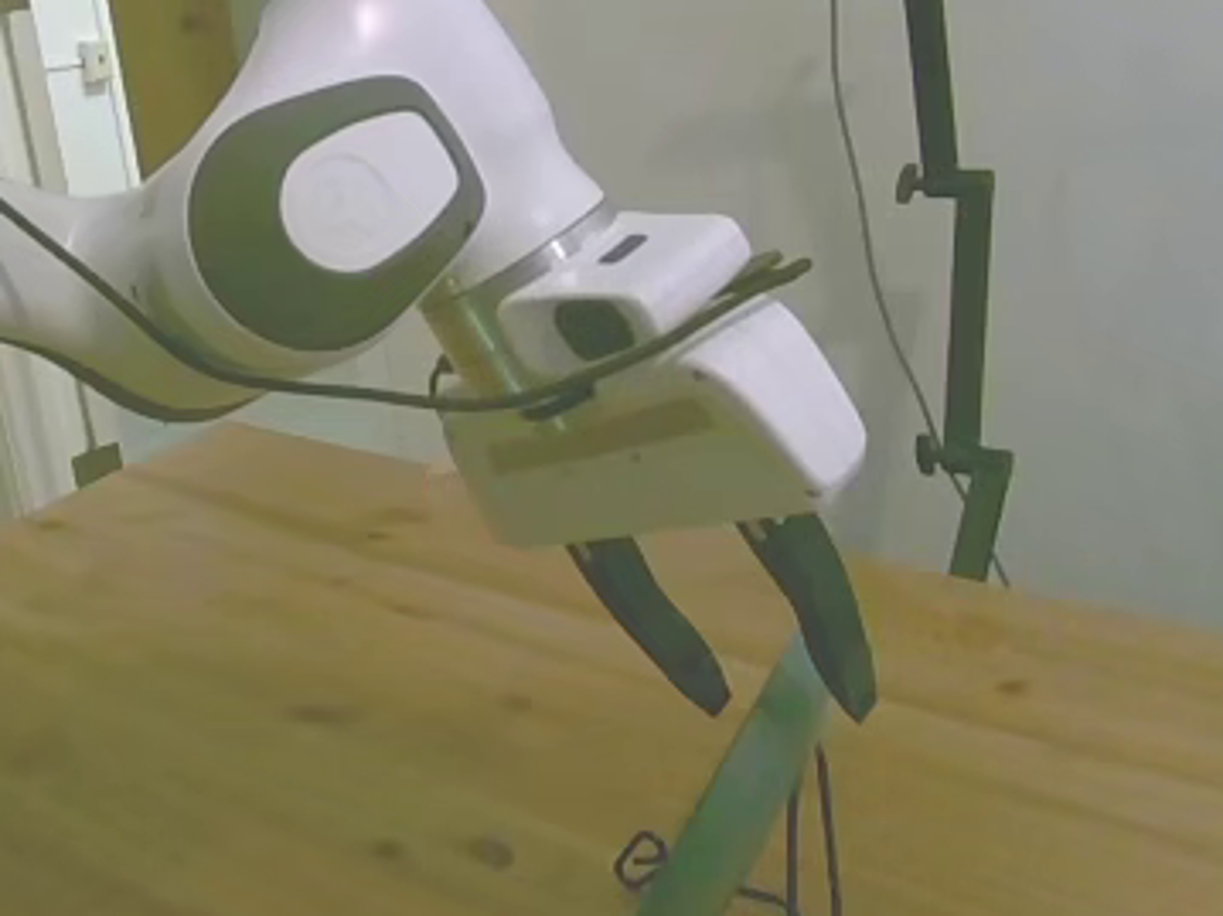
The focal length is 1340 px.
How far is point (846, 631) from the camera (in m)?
0.51
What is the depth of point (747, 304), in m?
0.47
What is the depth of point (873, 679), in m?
0.52
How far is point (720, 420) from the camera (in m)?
0.48
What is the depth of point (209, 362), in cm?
47.6
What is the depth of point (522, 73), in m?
0.52
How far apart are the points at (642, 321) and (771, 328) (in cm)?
4.9
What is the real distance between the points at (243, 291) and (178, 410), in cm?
12.5
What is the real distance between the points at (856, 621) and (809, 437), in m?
0.10
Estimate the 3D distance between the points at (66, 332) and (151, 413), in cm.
5.2
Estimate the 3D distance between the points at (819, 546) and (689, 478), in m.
0.06
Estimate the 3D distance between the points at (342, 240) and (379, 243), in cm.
1.3
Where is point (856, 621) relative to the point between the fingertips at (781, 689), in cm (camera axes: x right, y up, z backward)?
1.8, 3.9, 4.1
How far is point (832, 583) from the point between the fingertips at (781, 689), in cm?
7.3
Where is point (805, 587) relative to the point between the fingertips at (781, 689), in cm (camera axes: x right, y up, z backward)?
-0.6, 5.6, 5.7
